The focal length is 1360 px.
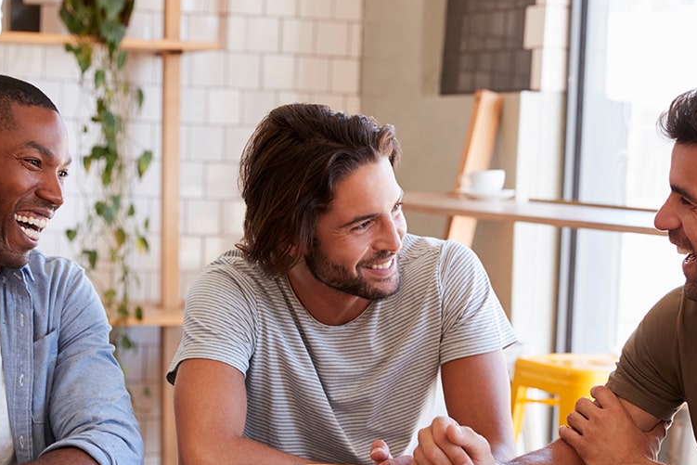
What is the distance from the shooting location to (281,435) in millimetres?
2351

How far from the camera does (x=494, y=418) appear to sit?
2287 mm

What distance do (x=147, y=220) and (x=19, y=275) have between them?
8.75 ft

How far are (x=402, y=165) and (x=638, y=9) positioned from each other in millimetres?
1196

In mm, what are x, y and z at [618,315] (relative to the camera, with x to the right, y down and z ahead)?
(833, 254, 4169)

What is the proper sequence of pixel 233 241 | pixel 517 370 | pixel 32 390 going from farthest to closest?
pixel 233 241 > pixel 517 370 > pixel 32 390

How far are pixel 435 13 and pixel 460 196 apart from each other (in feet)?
3.36

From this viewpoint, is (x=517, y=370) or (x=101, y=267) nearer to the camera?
(x=517, y=370)

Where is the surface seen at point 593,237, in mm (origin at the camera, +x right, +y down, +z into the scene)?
(772, 15, 4270)

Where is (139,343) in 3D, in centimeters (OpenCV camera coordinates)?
(-76, 41, 495)

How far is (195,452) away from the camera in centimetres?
210

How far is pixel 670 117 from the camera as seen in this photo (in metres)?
2.14

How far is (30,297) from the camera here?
2235mm

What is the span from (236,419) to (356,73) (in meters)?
3.23

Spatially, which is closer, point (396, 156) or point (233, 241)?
point (396, 156)

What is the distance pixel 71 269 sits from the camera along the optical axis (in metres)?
2.31

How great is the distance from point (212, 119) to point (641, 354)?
3.10 m

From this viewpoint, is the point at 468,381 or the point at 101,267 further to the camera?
the point at 101,267

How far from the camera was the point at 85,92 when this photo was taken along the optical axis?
4900 mm

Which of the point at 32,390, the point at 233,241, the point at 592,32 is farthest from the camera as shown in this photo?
the point at 233,241

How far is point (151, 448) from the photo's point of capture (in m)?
4.97

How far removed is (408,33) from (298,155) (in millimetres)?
2658

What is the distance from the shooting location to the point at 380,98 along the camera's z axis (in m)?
5.13
